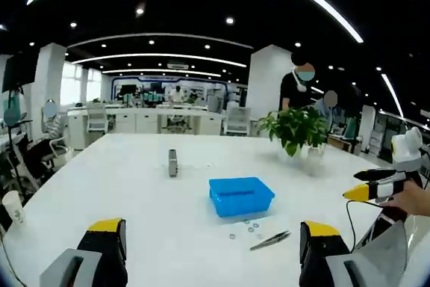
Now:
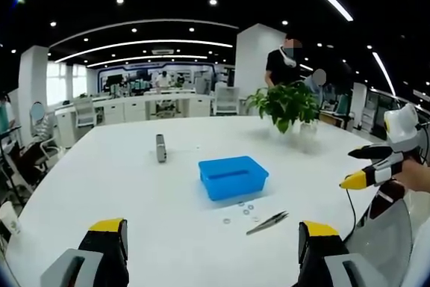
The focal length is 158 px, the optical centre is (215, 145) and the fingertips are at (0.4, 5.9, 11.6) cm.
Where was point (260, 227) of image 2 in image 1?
[263, 244]
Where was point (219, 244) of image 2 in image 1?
[223, 258]
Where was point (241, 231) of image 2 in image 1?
[245, 247]
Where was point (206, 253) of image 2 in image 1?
[210, 266]
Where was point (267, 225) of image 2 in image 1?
[270, 242]
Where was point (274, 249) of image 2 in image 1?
[275, 265]
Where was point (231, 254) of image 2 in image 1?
[234, 268]
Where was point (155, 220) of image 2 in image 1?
[163, 230]
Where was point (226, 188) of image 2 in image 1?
[234, 206]
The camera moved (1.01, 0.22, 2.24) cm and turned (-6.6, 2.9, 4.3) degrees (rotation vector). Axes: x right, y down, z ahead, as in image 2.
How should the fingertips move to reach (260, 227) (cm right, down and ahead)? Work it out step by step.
Match in image 1: (263, 244)
Lens distortion: too large to triangulate
Depth by eye ≈ 29.7 cm
Right of the camera ≈ 9.7 cm
Down from the camera ≈ 17.6 cm
From the fingertips = (right, down, depth) - fingertips = (9.7, 17.6, 29.7) - (0.4, 5.9, 11.6) = (9.3, 11.7, 18.1) cm
Between the fingers? no
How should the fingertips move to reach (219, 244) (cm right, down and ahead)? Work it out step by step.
Match in image 1: (223, 258)
Lens distortion: too large to triangulate
Depth by eye ≈ 25.6 cm
Right of the camera ≈ 0.7 cm
Down from the camera ≈ 18.6 cm
From the fingertips = (right, down, depth) - fingertips = (0.7, 18.6, 25.6) - (0.4, 5.9, 11.6) = (0.3, 12.7, 14.0) cm
Between the fingers? no
